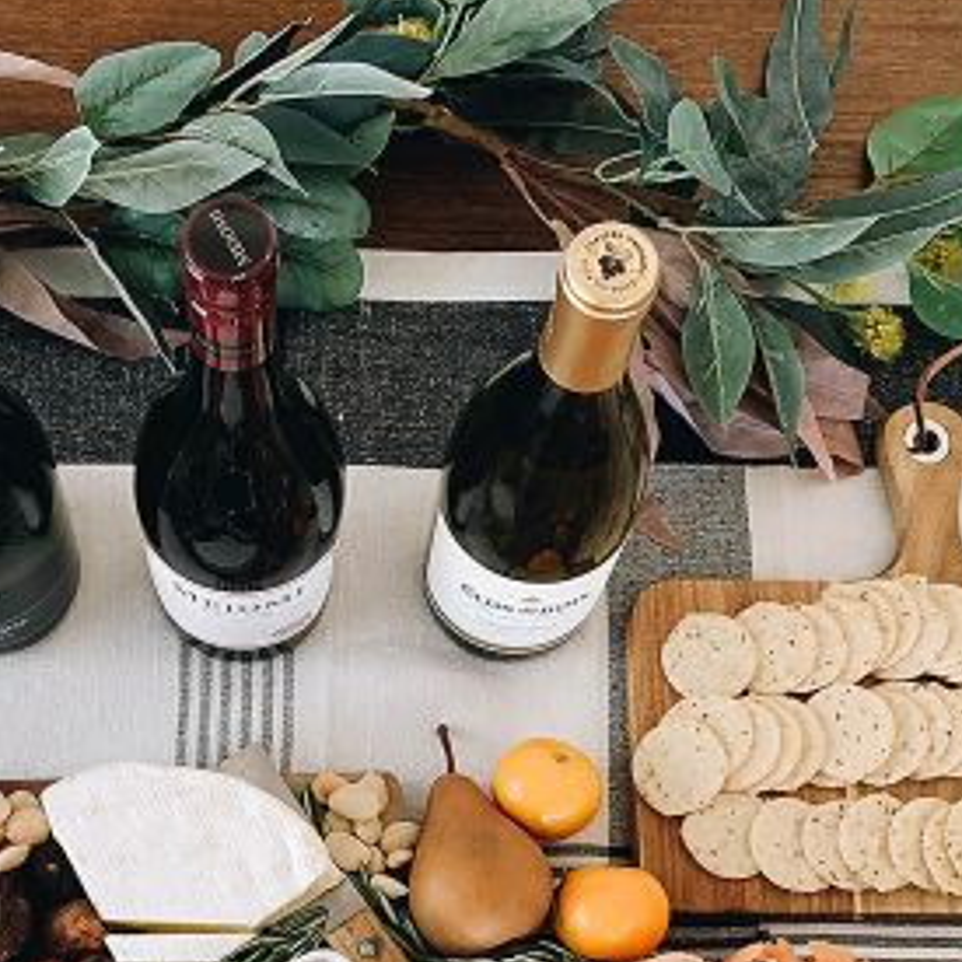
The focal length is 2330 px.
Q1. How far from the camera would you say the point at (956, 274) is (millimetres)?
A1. roughly 947 mm

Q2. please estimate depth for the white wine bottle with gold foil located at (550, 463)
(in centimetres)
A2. roughly 83 cm

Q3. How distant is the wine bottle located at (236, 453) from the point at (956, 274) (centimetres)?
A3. roughly 32 cm

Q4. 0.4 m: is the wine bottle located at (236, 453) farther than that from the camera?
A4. yes

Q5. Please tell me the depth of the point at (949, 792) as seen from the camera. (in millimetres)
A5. roughly 905 mm

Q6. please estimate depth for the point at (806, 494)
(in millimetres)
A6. roughly 947 mm

